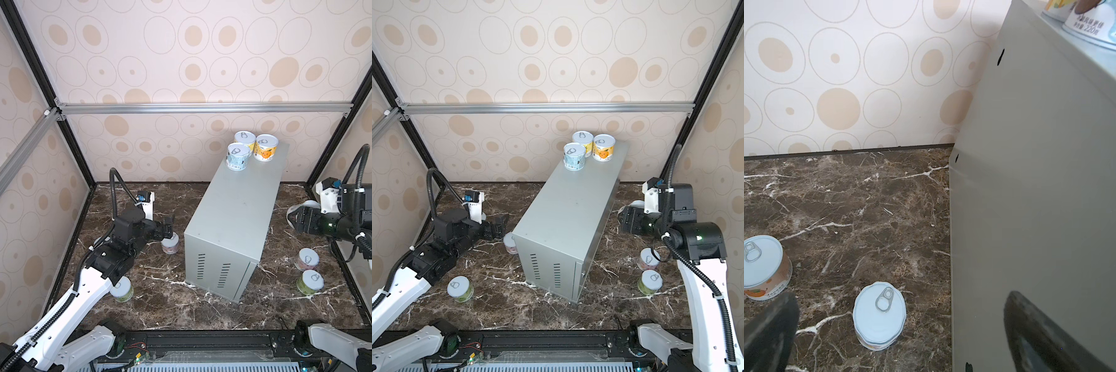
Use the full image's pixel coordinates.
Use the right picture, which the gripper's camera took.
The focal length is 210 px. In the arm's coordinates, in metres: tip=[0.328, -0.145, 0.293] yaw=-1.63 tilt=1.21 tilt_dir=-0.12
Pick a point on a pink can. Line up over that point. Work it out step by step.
Pink can: pixel (879, 314)
Spot straight below the gripper: (869, 365)
Error right in the picture ≈ 0.007 m
Error up in the picture ≈ 0.048 m
Picture right, in the arm's axes = (cos(yaw), sin(yaw)) = (cos(-1.63), sin(-1.63)) = (-0.059, -0.998)
Picture up, in the arm's axes = (-sin(yaw), cos(yaw)) = (0.998, -0.059)
Move = error right × picture right + error up × picture up = 0.007 × (-0.059, -0.998) + 0.048 × (0.998, -0.059) = (0.047, -0.010) m
New position = tip + move = (0.328, -0.145) + (0.047, -0.010) = (0.375, -0.155) m
Length of the move = √(0.047² + (-0.010)²) = 0.048 m
Already lined up (within 0.02 m)? 0.048 ≥ 0.02, so no
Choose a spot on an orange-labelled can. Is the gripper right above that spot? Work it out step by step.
Orange-labelled can: pixel (755, 267)
Spot straight below the gripper: (869, 365)
Error right in the picture ≈ -0.177 m
Error up in the picture ≈ 0.102 m
Picture right, in the arm's axes = (cos(yaw), sin(yaw)) = (cos(-1.63), sin(-1.63)) = (-0.059, -0.998)
Picture up, in the arm's axes = (-sin(yaw), cos(yaw)) = (0.998, -0.059)
Move = error right × picture right + error up × picture up = -0.177 × (-0.059, -0.998) + 0.102 × (0.998, -0.059) = (0.112, 0.171) m
New position = tip + move = (0.328, -0.145) + (0.112, 0.171) = (0.440, 0.026) m
Length of the move = √(0.112² + 0.171²) = 0.204 m
Lined up (within 0.02 m)? 0.204 ≥ 0.02, so no
